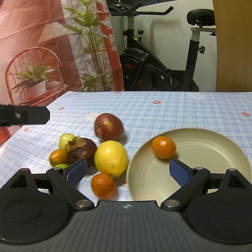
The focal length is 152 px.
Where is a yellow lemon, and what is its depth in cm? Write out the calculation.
Pixel: (111, 158)
Opposite edges: (96, 150), (127, 166)
Apparent size = √((127 - 96)² + (166 - 150)²) = 35 px
Real size ≈ 5.3 cm
Depth = focal length × real size / apparent size = 152 × 5.3 / 35 = 23.0 cm
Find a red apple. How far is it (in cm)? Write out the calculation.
Pixel: (108, 127)
Opposite edges: (93, 127), (123, 127)
Apparent size = 123 - 93 = 30 px
Real size ≈ 6.0 cm
Depth = focal length × real size / apparent size = 152 × 6.0 / 30 = 30.4 cm
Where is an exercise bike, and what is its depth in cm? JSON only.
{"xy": [150, 57], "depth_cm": 108.4}
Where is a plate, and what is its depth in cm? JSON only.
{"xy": [219, 135], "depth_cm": 23.3}
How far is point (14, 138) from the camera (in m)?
0.401
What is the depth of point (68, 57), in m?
0.882
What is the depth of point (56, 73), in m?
0.869
